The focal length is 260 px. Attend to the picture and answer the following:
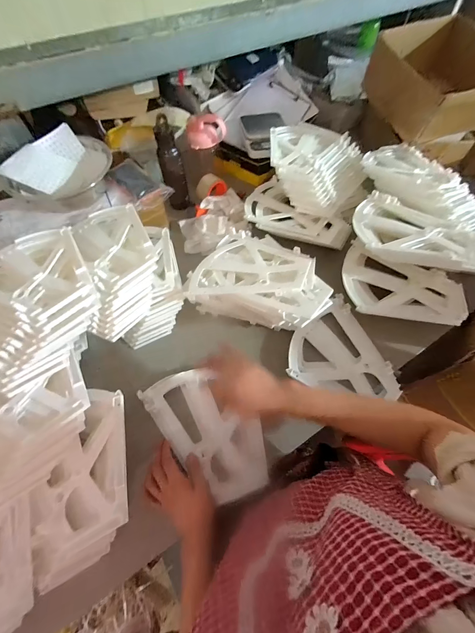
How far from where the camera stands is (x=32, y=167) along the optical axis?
622mm

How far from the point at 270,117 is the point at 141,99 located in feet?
1.478

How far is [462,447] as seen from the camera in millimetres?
286

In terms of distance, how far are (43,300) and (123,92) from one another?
83.6cm

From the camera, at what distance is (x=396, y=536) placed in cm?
21.5

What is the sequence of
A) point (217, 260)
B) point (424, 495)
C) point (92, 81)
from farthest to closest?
point (92, 81) → point (217, 260) → point (424, 495)

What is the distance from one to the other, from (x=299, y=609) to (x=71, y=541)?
36.6 centimetres

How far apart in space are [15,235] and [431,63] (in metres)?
1.314

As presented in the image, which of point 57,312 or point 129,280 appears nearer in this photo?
point 57,312

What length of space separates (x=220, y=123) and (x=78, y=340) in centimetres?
69.3

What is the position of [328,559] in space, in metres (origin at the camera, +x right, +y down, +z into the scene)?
(0.080, 0.215, 0.226)

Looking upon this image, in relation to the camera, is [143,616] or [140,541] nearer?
[140,541]

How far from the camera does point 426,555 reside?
193 millimetres

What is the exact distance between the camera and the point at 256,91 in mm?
855

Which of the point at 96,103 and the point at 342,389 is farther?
the point at 96,103

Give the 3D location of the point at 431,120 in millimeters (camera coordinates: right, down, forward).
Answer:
(486, -490, 639)

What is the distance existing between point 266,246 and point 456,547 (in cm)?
57.2

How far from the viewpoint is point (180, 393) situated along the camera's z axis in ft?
1.803

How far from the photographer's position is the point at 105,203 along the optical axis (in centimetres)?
65.6

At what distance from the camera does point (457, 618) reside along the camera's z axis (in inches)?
6.27

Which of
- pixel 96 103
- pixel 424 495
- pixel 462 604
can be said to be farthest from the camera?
pixel 96 103

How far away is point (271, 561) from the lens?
26.3cm

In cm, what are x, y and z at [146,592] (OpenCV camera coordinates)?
(-27.7, 83.9, 77.9)
